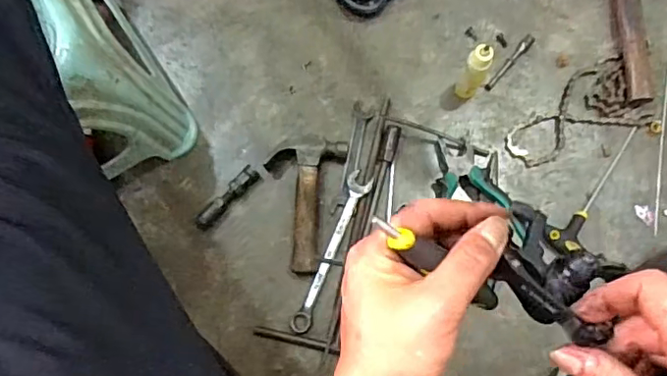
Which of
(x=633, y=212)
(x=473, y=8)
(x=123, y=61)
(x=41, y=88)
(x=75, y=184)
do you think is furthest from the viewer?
(x=473, y=8)

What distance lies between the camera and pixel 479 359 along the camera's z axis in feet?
2.17

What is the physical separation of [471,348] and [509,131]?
0.946 ft

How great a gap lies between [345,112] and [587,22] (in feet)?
1.20

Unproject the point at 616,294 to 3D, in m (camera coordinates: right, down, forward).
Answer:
(0.148, 0.055, 0.282)

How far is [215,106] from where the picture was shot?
76.5 cm

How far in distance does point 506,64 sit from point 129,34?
0.50 meters

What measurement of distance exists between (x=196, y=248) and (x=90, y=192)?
27.8cm

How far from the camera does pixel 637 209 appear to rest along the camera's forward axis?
2.319ft

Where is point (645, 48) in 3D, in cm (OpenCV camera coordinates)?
(42.5, -19.0, 73.6)

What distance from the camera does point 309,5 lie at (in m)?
0.79

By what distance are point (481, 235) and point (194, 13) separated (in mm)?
621

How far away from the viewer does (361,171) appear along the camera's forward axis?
72.0 centimetres

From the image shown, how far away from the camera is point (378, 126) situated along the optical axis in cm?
73.5

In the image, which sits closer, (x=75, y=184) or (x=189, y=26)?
(x=75, y=184)

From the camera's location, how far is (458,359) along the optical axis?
2.169 feet

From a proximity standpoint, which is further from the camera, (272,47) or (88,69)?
(272,47)

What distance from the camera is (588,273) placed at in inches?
11.78

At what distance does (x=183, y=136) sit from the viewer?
29.08 inches

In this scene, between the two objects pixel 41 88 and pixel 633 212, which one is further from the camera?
pixel 633 212

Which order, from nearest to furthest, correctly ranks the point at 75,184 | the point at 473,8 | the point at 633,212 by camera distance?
the point at 75,184
the point at 633,212
the point at 473,8

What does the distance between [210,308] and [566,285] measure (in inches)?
19.30

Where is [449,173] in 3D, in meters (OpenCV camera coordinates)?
(0.148, -0.019, 0.701)
